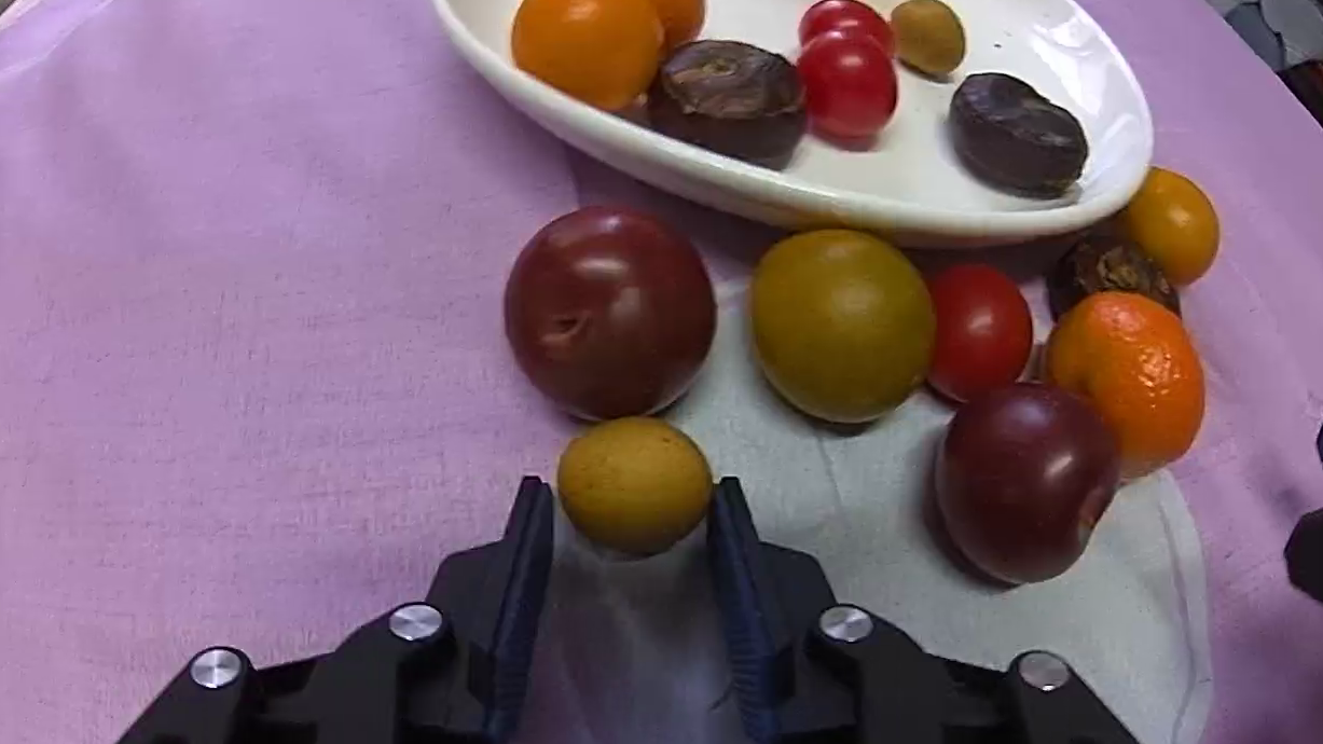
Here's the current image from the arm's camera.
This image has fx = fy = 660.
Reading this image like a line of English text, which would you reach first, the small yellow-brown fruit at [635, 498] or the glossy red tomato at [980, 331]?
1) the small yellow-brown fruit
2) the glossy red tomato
1
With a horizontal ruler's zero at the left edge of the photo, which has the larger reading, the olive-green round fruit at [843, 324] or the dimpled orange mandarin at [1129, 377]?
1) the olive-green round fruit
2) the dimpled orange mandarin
2
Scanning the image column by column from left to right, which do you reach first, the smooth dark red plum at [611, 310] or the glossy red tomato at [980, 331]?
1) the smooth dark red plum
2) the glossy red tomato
1
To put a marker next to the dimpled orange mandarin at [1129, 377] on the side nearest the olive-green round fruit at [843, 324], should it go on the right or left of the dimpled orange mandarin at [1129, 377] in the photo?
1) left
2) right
1
